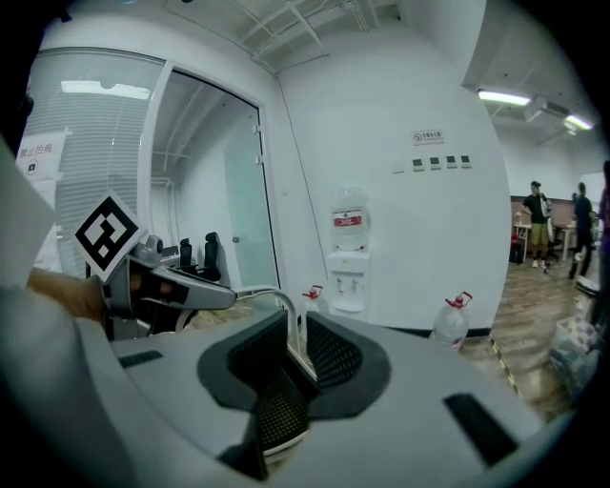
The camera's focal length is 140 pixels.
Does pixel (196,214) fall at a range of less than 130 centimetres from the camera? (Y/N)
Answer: N
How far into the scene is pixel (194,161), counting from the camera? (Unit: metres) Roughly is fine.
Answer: It's 2.31 metres away.
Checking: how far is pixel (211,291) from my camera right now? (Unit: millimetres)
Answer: That's 146 millimetres.
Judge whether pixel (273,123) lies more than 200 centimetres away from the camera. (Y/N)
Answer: N
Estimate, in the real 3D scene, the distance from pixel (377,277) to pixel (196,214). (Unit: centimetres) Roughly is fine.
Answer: About 319 centimetres apart.
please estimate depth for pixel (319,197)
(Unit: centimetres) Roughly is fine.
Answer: Depth: 121 centimetres.
